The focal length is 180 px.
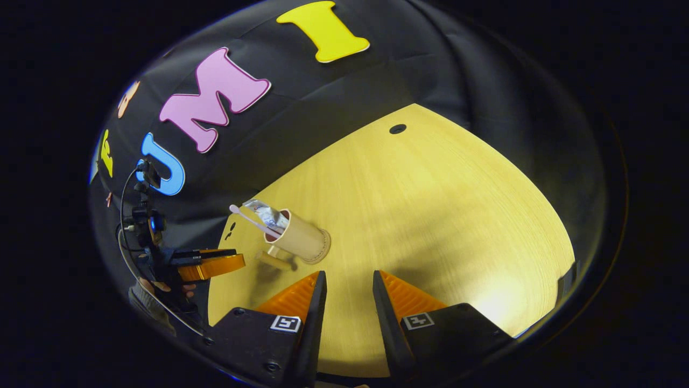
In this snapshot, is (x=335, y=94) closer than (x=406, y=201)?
No

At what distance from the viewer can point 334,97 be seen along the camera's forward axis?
497mm

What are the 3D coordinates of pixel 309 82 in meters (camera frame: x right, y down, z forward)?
(-0.113, -0.421, 0.427)

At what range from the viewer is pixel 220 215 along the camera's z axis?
0.836m

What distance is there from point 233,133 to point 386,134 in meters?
0.538

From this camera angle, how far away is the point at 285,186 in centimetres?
66.9

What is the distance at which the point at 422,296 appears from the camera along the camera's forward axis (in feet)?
0.306

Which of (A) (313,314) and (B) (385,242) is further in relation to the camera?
(B) (385,242)

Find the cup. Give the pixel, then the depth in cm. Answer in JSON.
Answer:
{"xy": [299, 237], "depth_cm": 31.1}

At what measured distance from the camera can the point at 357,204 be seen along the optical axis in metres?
0.394

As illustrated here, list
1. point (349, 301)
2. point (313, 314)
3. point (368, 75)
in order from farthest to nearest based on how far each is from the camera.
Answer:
1. point (368, 75)
2. point (349, 301)
3. point (313, 314)

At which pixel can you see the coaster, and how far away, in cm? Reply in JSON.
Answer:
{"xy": [324, 250], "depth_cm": 35.2}

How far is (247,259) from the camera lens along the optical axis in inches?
19.97

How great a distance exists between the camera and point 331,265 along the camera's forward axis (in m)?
0.323

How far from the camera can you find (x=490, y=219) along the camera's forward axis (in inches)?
7.92

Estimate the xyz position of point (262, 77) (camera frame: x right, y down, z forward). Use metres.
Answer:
(-0.255, -0.422, 0.359)

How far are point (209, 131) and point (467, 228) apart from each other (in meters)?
0.780

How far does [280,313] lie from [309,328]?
23mm

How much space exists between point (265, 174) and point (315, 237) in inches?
20.18
